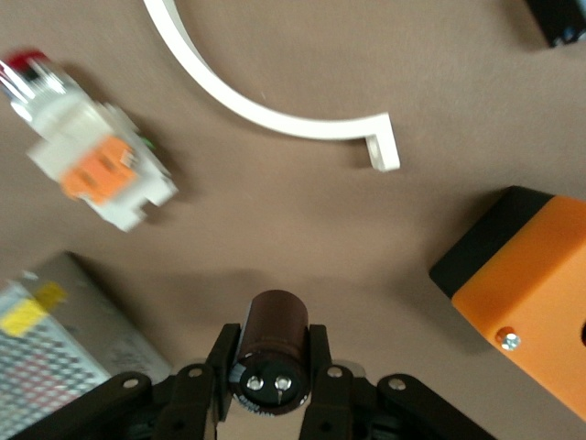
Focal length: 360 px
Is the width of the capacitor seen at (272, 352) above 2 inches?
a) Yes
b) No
b) No
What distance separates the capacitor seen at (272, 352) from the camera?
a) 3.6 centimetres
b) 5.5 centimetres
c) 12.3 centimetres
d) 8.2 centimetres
c) 12.3 centimetres
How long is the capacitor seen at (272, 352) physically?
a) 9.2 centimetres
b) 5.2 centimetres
b) 5.2 centimetres
